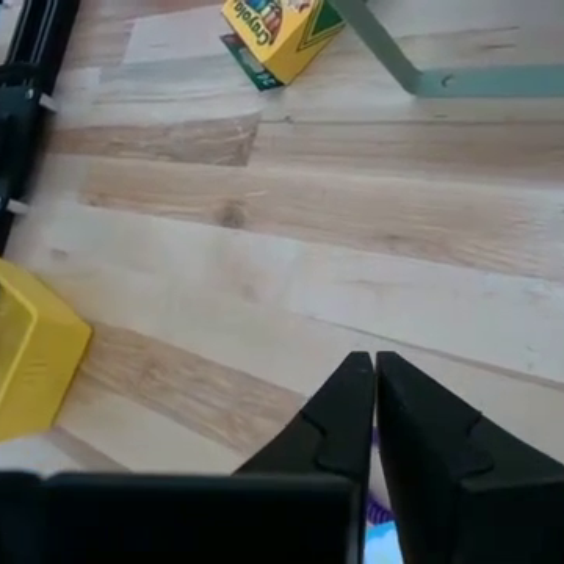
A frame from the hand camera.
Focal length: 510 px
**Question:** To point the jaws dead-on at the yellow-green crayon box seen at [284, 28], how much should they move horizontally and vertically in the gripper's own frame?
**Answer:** left: 3.7 cm / up: 9.4 cm

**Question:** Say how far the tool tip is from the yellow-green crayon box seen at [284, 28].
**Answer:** 27.6 cm

